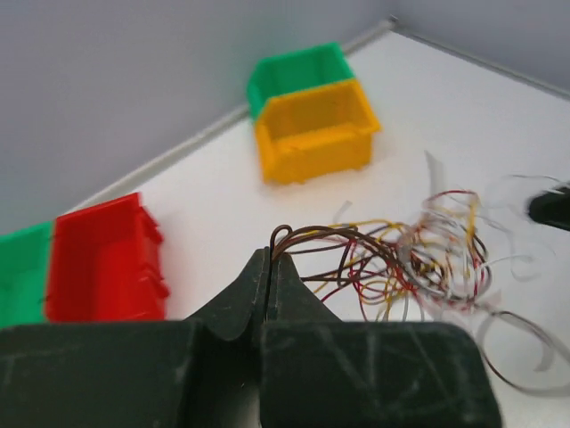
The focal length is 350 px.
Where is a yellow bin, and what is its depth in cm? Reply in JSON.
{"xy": [315, 131], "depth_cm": 60.0}
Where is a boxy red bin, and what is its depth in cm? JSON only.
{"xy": [105, 278], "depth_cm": 49.0}
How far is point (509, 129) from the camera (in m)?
0.545
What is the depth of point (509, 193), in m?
0.478
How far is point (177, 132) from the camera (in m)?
0.630
